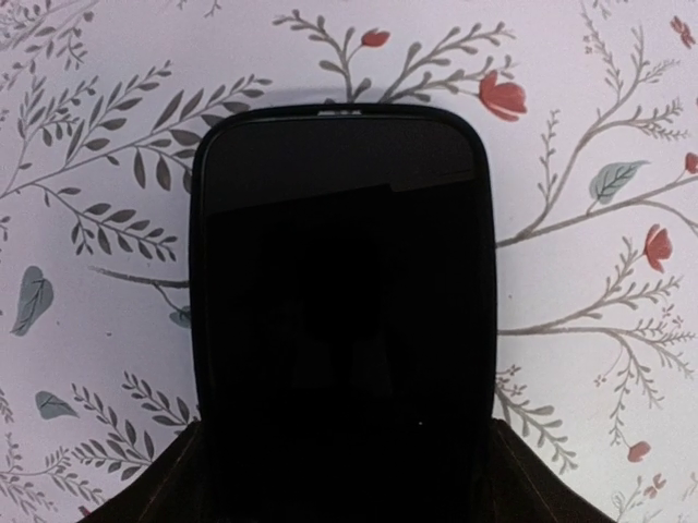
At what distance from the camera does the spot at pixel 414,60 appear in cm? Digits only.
9.9
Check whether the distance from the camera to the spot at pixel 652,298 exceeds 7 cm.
Yes.
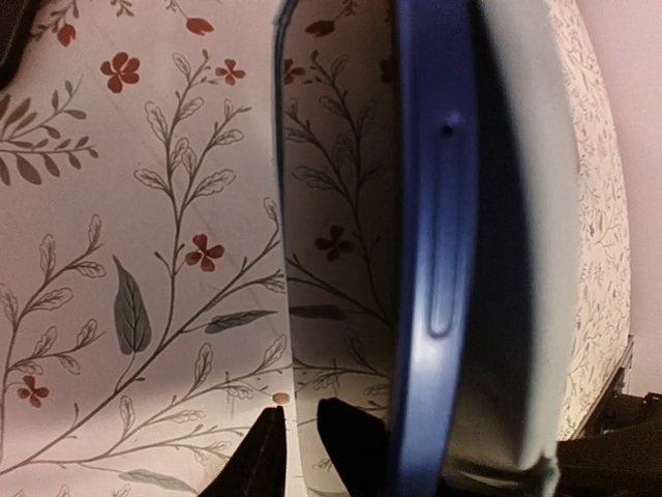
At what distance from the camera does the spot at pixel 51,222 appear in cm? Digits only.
9.7
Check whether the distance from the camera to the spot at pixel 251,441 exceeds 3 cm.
Yes.
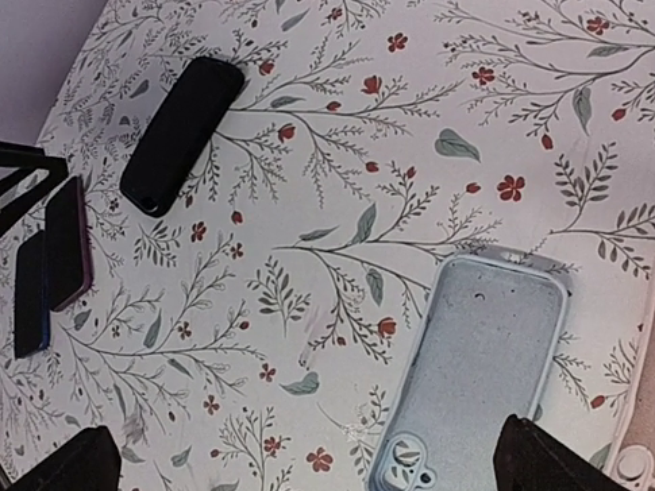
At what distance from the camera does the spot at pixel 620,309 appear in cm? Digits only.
21.1
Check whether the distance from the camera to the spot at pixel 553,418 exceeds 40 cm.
No.
